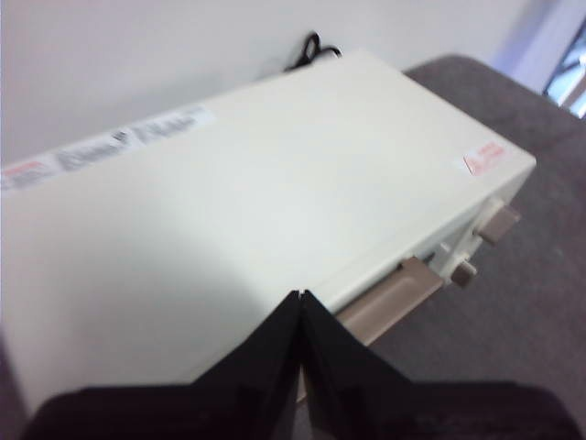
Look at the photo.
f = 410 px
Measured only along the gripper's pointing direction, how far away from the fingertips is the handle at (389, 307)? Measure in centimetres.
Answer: 10.6
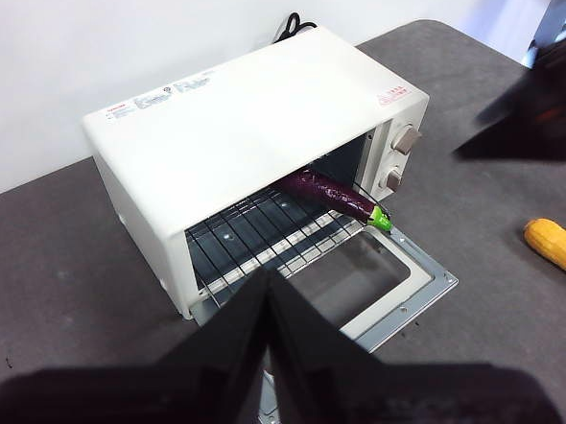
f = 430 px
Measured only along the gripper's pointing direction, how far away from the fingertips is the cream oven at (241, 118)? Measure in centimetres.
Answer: 39.1
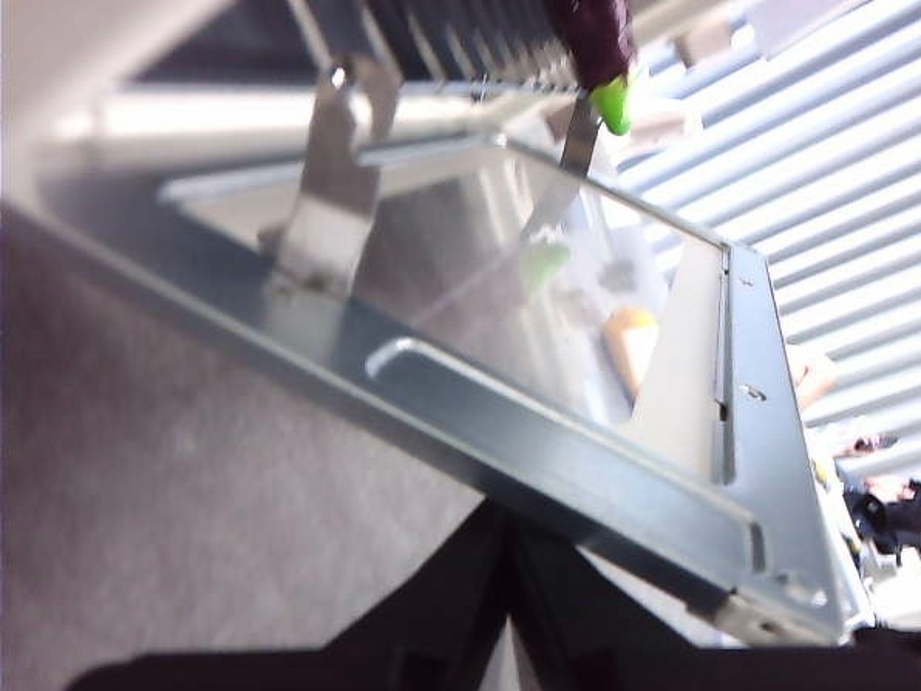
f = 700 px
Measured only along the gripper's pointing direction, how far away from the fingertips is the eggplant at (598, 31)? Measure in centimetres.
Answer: 21.6
